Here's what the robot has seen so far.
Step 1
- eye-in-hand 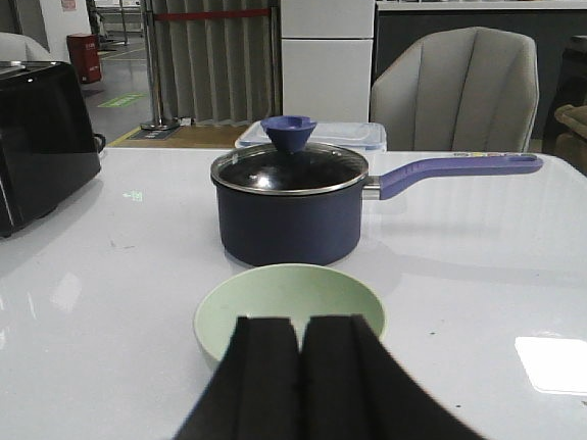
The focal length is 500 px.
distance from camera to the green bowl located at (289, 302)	42.7cm
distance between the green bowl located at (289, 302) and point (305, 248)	9.7cm
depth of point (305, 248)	51.3cm
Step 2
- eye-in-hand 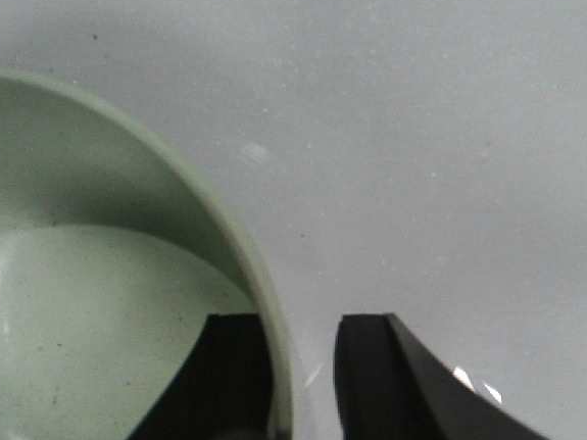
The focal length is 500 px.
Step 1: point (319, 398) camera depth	8.9cm
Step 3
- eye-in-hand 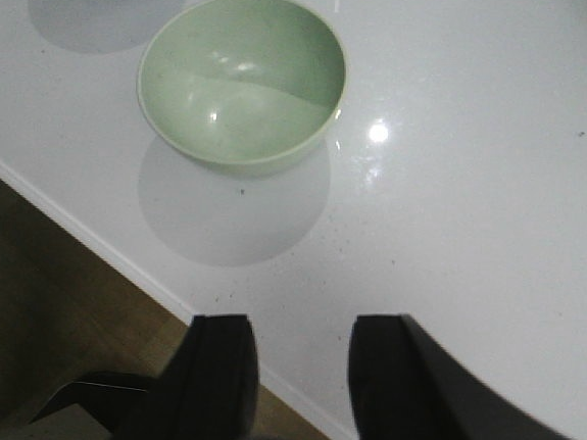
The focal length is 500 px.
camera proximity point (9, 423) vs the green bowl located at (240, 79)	The green bowl located at (240, 79)
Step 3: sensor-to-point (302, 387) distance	30.4cm
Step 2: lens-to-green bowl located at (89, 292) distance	15.7cm
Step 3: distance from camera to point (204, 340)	10.1cm
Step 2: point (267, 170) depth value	15.4cm
